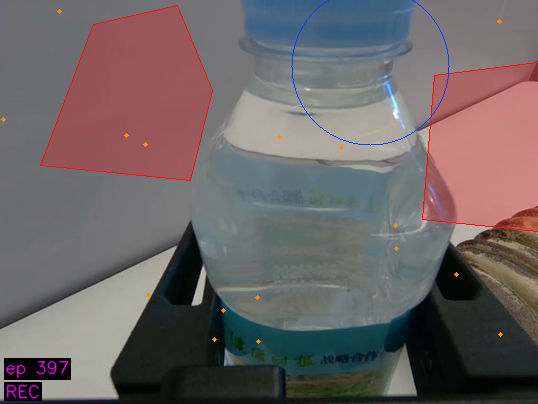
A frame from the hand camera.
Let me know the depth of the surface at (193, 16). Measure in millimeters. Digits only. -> 182
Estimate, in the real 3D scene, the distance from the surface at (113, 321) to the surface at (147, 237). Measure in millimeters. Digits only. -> 58
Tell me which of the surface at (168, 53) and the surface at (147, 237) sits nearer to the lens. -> surface at (168, 53)
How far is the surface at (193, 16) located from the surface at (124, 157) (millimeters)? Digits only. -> 82
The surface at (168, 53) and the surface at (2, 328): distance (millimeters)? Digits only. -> 180
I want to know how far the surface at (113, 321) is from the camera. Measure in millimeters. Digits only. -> 205
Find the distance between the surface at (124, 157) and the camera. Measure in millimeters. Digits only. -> 201
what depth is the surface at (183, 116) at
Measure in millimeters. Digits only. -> 210
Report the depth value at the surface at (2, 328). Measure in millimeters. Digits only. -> 208
